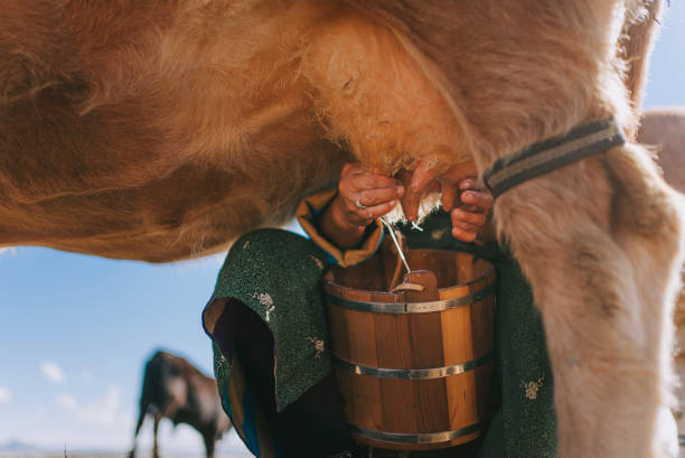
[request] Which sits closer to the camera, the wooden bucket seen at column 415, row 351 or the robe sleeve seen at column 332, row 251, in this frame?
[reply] The wooden bucket.
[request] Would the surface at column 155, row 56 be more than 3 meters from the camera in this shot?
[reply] No.
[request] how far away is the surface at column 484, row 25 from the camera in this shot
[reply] 1.07 meters.
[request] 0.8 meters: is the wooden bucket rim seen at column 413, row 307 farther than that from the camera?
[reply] Yes.
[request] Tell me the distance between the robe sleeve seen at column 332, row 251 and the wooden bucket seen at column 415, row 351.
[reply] 0.26 meters.
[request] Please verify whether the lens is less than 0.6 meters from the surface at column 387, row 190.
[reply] No.
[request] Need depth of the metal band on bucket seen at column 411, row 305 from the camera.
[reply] 1.18 meters.
